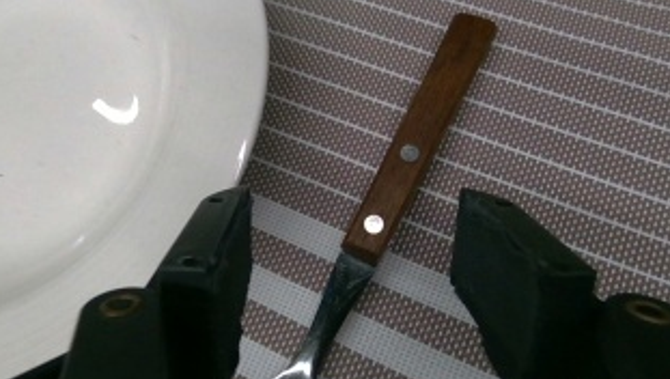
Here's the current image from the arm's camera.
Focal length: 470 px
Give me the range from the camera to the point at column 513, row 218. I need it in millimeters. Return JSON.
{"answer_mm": 90}

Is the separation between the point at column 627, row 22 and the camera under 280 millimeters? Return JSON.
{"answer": true}

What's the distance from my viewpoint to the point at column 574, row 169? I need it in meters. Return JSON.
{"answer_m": 0.165}

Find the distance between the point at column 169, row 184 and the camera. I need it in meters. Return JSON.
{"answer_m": 0.141}

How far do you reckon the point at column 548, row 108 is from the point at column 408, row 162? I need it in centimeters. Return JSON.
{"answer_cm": 5.7}

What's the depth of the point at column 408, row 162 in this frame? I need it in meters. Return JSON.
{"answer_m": 0.159}

